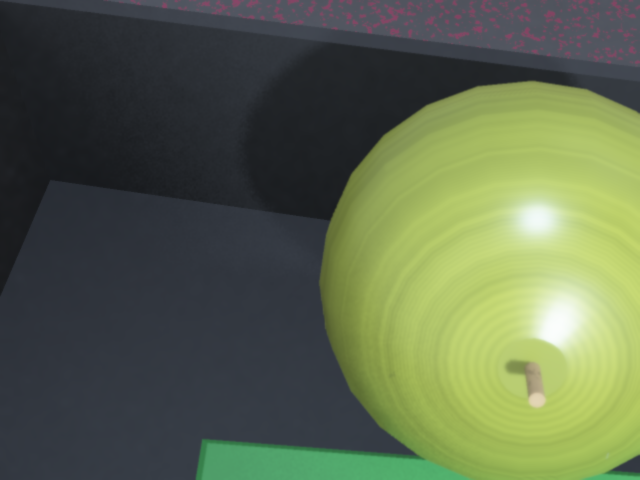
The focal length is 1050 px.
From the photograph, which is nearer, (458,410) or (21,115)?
(458,410)

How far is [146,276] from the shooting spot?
0.303 m

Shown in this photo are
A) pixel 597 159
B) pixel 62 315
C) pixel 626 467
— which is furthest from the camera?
pixel 62 315

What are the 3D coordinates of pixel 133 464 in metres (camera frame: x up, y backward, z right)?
(-0.057, -0.269, -0.048)

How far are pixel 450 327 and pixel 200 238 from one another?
0.496ft

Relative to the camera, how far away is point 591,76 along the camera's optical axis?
249mm

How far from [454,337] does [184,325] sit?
0.446ft

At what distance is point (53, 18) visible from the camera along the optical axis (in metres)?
0.267

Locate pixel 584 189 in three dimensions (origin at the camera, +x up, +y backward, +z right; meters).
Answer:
(0.008, -0.169, 0.042)

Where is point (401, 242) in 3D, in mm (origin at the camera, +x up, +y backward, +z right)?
(0, -176, 14)

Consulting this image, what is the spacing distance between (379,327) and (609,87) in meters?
0.106

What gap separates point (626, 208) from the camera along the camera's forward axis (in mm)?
169

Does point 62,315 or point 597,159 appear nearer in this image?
point 597,159

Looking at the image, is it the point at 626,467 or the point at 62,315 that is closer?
the point at 626,467

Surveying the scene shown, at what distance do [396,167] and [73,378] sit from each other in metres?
0.138

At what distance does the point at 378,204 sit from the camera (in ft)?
0.597

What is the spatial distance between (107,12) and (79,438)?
0.109 m

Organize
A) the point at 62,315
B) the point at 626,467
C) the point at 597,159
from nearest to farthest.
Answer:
1. the point at 597,159
2. the point at 626,467
3. the point at 62,315

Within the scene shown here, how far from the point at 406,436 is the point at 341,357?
1.8 cm

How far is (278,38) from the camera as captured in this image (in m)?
0.258

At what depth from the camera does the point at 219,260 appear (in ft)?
1.004

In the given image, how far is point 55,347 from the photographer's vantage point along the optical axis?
0.949 ft

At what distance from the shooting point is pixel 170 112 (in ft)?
0.944
